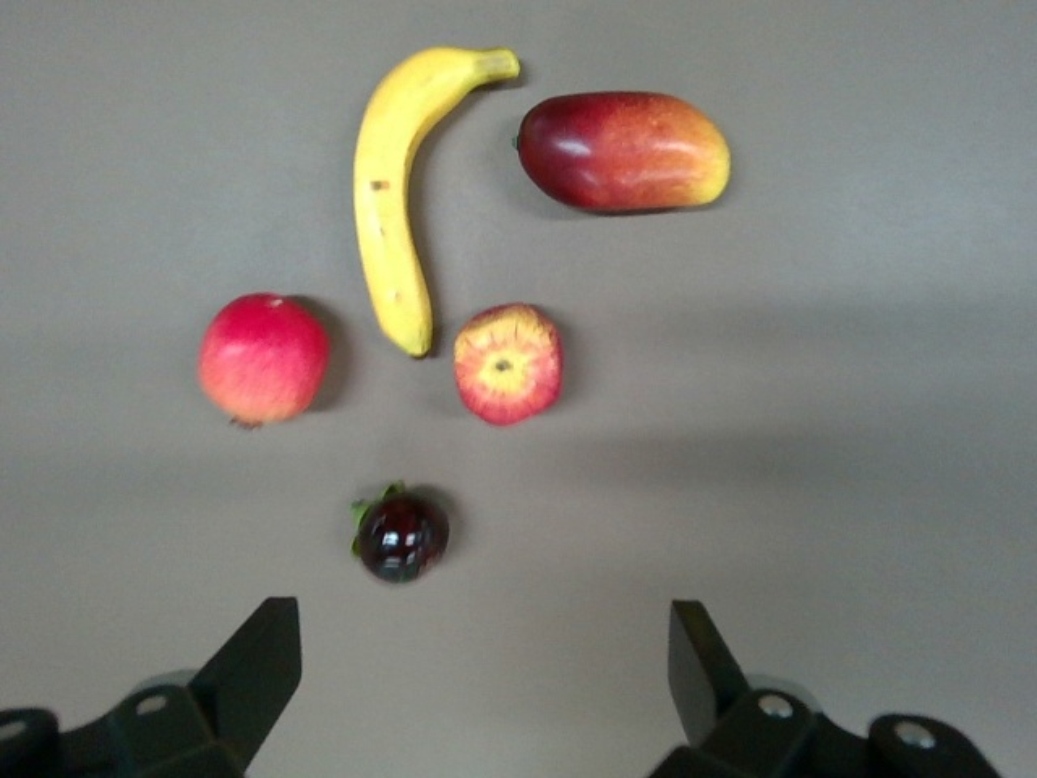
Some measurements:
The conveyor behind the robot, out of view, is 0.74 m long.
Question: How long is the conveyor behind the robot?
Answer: 0.74 m

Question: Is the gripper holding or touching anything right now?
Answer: No, the jaws are open and not touching anything.

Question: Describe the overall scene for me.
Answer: Several pieces of fruit are spread out on a plain grey surface, seen from above. Most are red or yellow, with one small, glossy, very dark one closest to the gripper. Two black gripper jaws show at the bottom corners of the view.

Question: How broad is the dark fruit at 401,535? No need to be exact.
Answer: I'd estimate 0.06 m.

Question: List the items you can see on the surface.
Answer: There's a banana, a mango, a pomegranate, an apple and a small dark round fruit with green leaves at its top.

